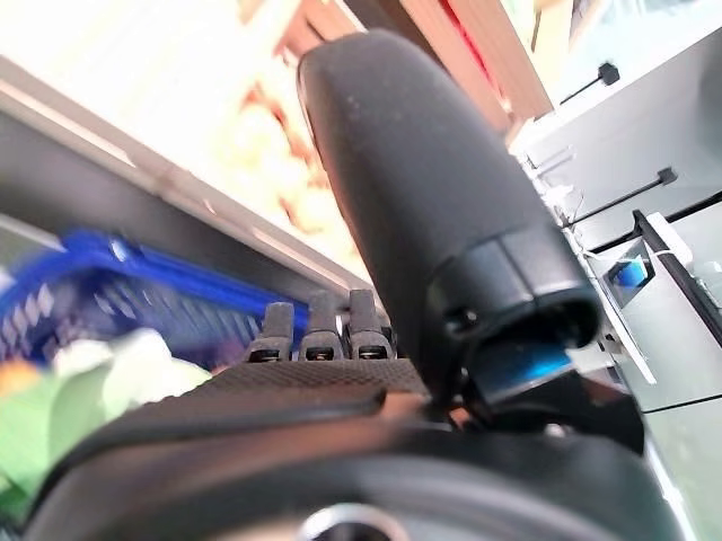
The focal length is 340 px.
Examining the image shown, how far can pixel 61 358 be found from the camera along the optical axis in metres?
0.485

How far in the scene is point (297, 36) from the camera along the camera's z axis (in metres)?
0.538

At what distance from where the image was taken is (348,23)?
0.517 m

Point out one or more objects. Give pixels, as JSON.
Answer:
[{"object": "basket", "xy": [85, 296]}, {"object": "greens", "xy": [106, 378]}]

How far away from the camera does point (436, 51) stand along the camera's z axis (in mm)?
560
